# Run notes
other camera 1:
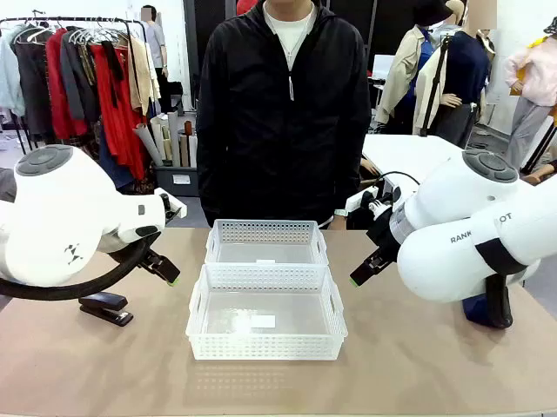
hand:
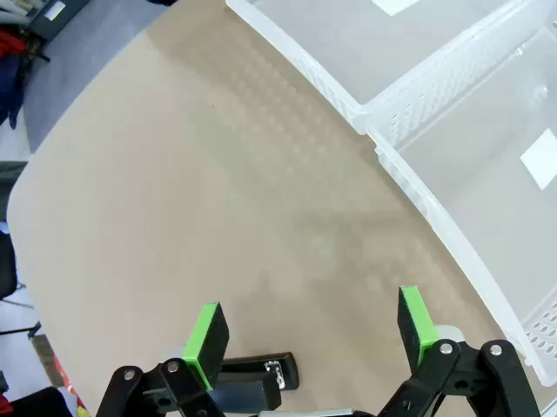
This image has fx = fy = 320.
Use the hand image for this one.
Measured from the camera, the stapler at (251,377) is 20.2 centimetres away.
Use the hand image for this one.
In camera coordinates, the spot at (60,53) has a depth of 170.8 centimetres.
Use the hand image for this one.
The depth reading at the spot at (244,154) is 26.7 centimetres.
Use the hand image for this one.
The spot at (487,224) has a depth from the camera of 21.2 centimetres.
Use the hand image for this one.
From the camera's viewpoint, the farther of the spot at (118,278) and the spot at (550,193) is the spot at (118,278).
